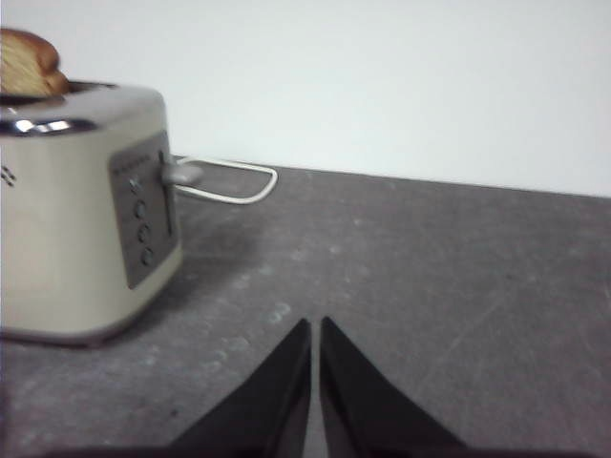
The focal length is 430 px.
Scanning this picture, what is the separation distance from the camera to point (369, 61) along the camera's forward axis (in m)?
0.667

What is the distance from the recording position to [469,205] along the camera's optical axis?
0.652m

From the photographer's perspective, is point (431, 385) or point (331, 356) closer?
point (331, 356)

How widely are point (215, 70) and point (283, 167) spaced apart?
0.194 m

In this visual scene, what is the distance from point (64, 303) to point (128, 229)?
0.068m

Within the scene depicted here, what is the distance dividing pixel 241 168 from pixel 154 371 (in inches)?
19.02

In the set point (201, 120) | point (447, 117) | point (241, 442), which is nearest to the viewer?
point (241, 442)

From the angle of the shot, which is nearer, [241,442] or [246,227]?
[241,442]

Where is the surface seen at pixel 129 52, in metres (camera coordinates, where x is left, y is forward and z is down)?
(0.303, 0.715, -0.291)

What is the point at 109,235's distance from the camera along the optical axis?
0.309 m

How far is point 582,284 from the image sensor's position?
0.462 meters

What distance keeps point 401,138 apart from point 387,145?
0.084 feet

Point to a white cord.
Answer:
(236,199)

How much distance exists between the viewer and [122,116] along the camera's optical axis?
11.81 inches

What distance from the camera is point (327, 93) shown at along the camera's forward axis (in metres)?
0.697

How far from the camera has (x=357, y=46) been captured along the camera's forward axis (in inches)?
25.96

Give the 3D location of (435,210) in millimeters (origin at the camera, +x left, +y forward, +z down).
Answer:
(-180, 631, -25)

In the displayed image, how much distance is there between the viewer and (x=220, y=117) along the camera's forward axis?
29.24 inches
